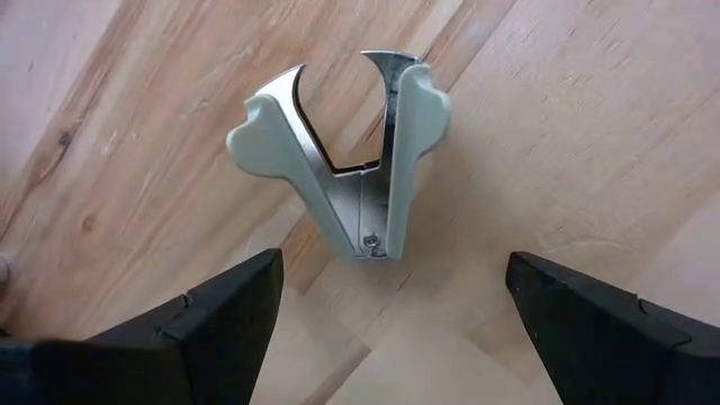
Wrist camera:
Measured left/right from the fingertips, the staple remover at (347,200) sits 14 mm left.
